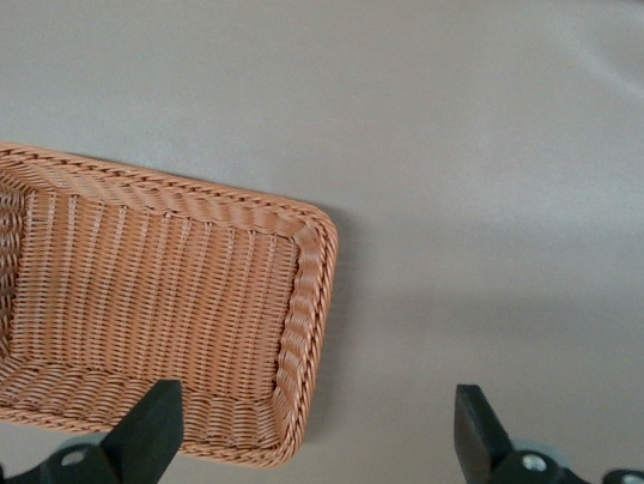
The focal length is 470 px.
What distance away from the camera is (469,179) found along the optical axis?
470 millimetres

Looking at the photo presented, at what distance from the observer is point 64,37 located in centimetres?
46.9

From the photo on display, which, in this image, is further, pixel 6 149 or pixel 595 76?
pixel 595 76

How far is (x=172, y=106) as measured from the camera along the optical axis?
1.545ft

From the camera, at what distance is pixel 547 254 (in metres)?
0.474

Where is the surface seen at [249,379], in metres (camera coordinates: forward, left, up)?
(0.483, 0.074, -0.141)

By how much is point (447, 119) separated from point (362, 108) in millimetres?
88

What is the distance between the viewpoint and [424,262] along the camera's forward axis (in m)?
0.477

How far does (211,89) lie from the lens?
469mm

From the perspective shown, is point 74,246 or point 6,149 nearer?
point 6,149

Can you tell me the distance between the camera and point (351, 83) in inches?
18.33

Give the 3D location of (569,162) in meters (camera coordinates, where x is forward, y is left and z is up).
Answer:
(0.466, -0.258, 0.083)

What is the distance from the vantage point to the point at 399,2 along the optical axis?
45.9 cm

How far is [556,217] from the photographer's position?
1.544ft

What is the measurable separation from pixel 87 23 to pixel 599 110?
0.527 meters

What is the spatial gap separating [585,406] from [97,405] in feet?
1.637

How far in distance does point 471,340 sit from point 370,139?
0.235 m

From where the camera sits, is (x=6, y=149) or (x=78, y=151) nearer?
(x=6, y=149)

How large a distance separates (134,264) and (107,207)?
6.2 cm

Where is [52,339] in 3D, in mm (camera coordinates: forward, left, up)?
(484, 273, -99)

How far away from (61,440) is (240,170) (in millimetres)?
337
